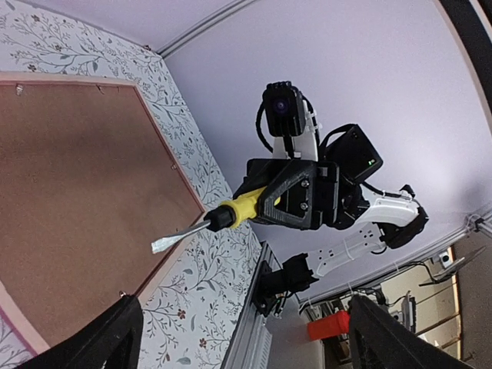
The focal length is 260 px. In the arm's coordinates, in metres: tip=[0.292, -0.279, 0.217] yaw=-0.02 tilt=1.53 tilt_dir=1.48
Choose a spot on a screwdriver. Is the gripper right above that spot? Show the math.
Screwdriver: at (231, 213)
Spot straight below the gripper: (44, 345)
Gap right in the image ≈ 0.003 m
Gap up in the image ≈ 0.076 m
Image right, in the arm's axes = (cos(yaw), sin(yaw)) = (cos(-0.02), sin(-0.02)) = (1.000, -0.020)
Image up, in the arm's axes = (-sin(yaw), cos(yaw)) = (0.020, 1.000)
Move = gap right · image right + gap up · image up = 0.003 · (1.000, -0.020) + 0.076 · (0.020, 1.000) = (0.005, 0.076) m
Target = tip + move = (0.292, -0.279) + (0.005, 0.076) = (0.297, -0.203) m
Length of the move = √(0.005² + 0.076²) = 0.076 m
Lined up (within 0.02 m)? 0.076 ≥ 0.02, so no
